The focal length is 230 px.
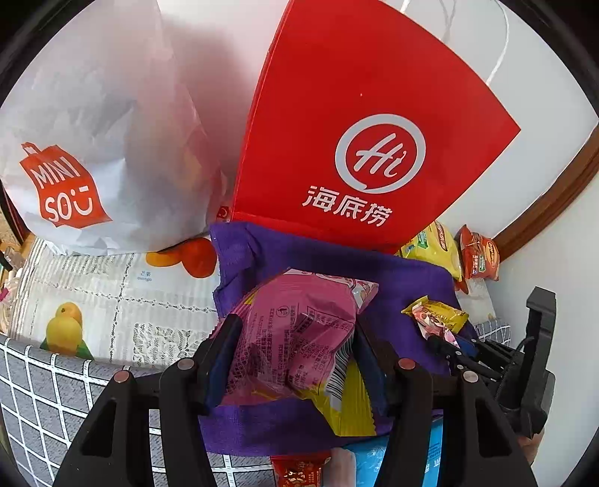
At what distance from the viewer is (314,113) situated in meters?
0.141

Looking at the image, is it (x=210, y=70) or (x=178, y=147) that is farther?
(x=210, y=70)

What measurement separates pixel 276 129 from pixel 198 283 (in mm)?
166

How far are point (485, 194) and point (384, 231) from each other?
32.3cm

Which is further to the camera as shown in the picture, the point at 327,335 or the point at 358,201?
the point at 358,201

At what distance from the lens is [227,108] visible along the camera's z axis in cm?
21.5

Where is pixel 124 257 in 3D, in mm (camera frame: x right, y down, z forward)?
(-187, -2, 203)

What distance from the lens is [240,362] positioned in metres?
0.090

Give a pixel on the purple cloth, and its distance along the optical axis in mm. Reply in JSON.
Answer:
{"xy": [404, 277], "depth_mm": 298}

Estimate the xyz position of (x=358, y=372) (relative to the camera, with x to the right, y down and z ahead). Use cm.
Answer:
(2.9, 5.1, 9.4)

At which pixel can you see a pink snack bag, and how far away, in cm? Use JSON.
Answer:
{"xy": [296, 337], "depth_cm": 9.4}

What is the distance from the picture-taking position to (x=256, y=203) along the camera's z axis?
0.218 meters

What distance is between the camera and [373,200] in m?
0.217

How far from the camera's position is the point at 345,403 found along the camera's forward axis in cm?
8.8

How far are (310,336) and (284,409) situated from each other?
0.123 metres

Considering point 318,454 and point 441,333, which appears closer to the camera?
point 318,454

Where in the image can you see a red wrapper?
[300, 472]

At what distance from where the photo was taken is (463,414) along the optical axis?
0.044 metres

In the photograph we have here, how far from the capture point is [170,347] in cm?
17.9

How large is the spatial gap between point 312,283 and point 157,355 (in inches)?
6.44
